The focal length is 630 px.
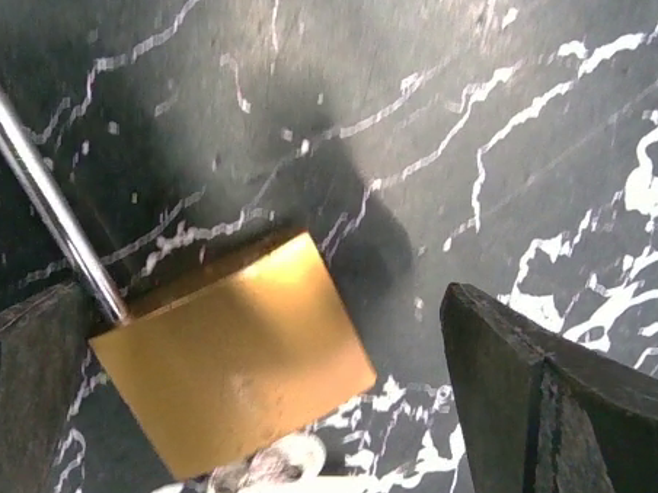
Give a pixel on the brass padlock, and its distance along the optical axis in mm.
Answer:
[236, 355], 148 mm

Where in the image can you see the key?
(265, 466)

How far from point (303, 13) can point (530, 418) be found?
0.097m

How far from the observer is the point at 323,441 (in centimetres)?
18.2

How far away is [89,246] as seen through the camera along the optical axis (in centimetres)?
14.6

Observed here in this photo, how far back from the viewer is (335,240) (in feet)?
0.532

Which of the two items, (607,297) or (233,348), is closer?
(233,348)

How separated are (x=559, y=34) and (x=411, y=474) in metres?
0.131

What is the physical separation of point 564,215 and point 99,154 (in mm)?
123

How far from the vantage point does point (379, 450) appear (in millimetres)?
188

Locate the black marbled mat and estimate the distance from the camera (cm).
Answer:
[580, 39], 16.1 cm

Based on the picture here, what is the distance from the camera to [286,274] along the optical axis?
0.477 ft

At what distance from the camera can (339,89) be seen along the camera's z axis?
0.490 feet

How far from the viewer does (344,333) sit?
0.154 meters

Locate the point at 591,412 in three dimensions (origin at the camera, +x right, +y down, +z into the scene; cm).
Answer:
(3.2, 2.0, 8.0)

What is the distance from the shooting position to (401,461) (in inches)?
7.53

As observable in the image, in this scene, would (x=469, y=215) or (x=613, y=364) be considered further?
(x=469, y=215)

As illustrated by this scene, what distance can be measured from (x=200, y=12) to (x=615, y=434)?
0.113 m

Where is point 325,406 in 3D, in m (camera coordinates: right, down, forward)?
(-0.001, 0.039, 0.158)
